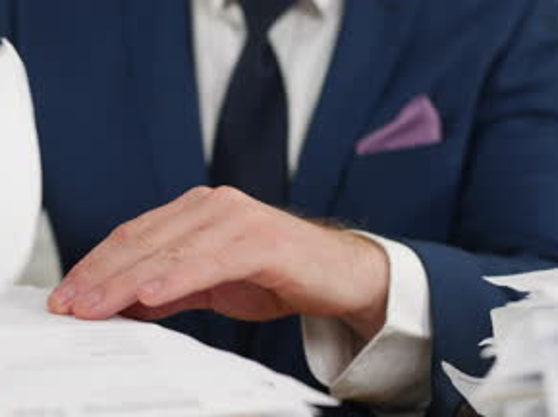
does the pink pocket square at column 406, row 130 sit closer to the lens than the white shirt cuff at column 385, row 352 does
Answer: No.
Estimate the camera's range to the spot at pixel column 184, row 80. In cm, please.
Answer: 112.1
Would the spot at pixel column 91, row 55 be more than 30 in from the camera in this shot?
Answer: Yes.
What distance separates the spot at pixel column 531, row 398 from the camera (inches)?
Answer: 21.9
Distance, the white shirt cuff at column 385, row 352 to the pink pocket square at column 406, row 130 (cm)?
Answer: 37.8
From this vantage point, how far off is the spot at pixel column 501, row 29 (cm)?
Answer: 111.7
